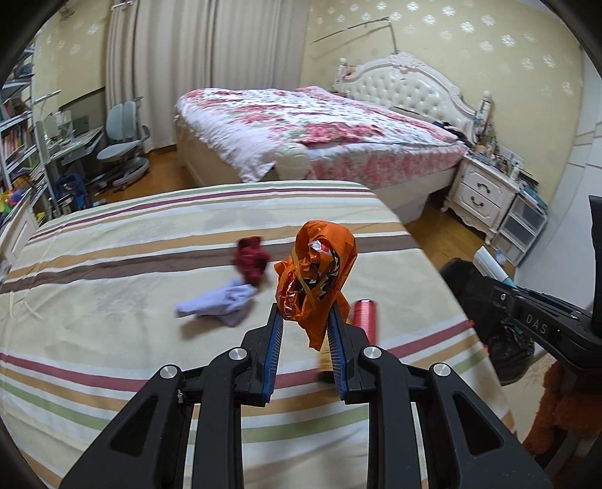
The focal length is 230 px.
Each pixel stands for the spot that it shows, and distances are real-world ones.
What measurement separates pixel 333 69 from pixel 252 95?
1.547 meters

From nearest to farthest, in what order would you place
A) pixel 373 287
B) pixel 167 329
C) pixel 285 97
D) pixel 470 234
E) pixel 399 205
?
1. pixel 167 329
2. pixel 373 287
3. pixel 399 205
4. pixel 470 234
5. pixel 285 97

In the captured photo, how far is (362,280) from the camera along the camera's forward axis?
0.803 ft

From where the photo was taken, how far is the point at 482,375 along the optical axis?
0.161 metres

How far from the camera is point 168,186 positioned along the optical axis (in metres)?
1.620

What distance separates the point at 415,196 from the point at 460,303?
3.349 feet

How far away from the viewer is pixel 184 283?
21.6 centimetres

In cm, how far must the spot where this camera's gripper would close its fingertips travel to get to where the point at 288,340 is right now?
6.9

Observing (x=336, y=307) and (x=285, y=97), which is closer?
(x=336, y=307)

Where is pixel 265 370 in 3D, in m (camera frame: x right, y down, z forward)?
(-0.013, 0.040, 0.070)

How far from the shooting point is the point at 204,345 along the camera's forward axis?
6.73 inches

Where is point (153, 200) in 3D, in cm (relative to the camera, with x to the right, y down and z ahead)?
(-25.8, -9.0, 32.8)

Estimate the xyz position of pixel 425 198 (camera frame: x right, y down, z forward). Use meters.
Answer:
(0.867, -0.388, 1.450)

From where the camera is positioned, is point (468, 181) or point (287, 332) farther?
point (468, 181)

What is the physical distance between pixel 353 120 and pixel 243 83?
2.169m

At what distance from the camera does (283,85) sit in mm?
2516

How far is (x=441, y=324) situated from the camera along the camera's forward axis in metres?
0.208

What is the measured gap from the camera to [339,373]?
7.3 cm

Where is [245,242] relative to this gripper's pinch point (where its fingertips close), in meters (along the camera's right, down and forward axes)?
(-0.061, -0.046, 0.106)

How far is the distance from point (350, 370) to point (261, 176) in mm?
582

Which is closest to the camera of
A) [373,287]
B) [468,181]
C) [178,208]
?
[373,287]

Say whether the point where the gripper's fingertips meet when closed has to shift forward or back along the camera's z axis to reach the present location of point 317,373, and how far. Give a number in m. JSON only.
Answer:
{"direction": "forward", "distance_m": 0.034}

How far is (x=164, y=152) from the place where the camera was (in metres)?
2.203

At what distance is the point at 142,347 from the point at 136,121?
2442 millimetres

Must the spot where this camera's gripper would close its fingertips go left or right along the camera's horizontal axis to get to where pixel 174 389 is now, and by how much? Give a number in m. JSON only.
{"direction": "left", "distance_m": 0.039}

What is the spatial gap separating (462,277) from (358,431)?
412mm

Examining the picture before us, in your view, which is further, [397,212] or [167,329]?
[397,212]
